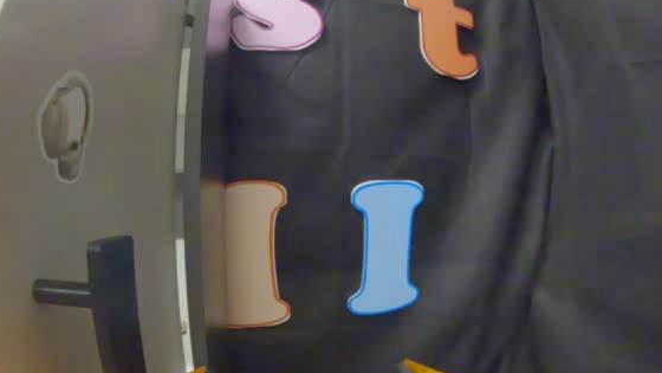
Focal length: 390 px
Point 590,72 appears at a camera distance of 0.753 metres.
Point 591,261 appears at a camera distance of 0.707 metres.
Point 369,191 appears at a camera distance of 0.754 metres.
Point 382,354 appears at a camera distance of 0.753 metres.
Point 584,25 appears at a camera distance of 0.754 metres.
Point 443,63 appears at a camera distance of 0.813 metres.
